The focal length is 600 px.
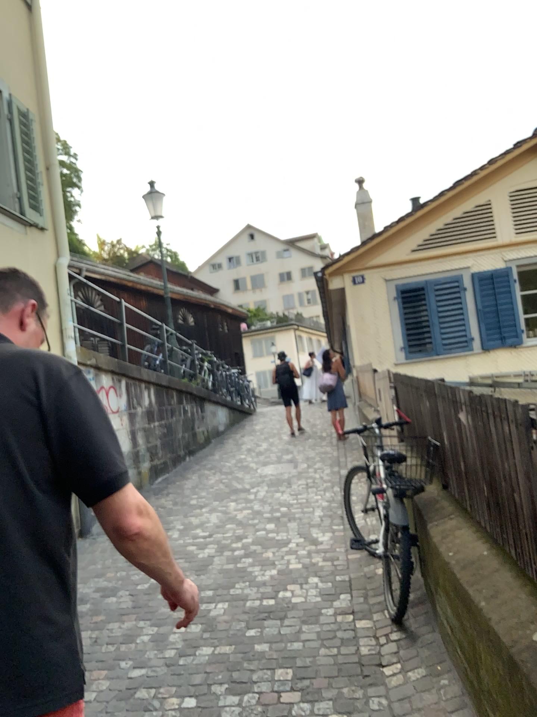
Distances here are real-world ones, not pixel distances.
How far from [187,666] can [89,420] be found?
2451 millimetres

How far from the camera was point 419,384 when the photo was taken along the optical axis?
378 cm

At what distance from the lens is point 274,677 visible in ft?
9.43

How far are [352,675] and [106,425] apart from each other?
7.47 ft

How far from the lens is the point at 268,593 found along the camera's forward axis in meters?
3.91

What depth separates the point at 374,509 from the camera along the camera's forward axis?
14.3ft

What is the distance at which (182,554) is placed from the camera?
4.84m

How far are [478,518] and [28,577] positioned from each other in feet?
6.39

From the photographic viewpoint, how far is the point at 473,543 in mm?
2578

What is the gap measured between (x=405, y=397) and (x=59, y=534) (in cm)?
333

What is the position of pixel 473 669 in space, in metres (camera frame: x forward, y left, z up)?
(2.29, -0.77, -1.19)

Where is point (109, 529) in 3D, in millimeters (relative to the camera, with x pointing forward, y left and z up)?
(1153, 307, -330)

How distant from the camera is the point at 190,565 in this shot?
15.0 feet

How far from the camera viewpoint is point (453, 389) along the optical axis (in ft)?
8.89

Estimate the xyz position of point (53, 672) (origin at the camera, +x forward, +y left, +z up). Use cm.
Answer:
(104, 37, -54)

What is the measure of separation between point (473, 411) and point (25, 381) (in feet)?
5.86

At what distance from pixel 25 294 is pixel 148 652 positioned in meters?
2.61

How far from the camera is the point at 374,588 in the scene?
3.77 meters
